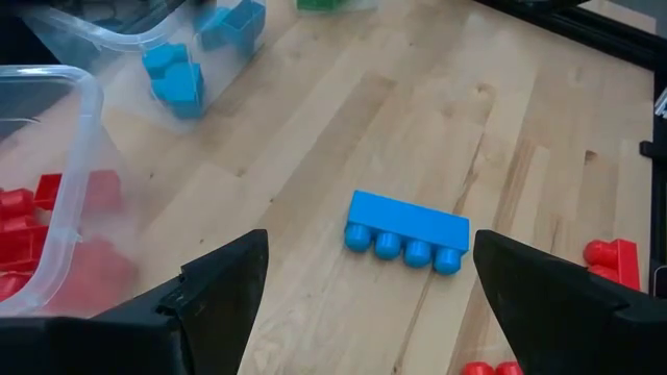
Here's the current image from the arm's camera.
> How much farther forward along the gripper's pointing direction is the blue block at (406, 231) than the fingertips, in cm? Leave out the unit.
21.9
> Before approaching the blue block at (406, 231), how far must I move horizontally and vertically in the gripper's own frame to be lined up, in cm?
right 6.3; down 10.4
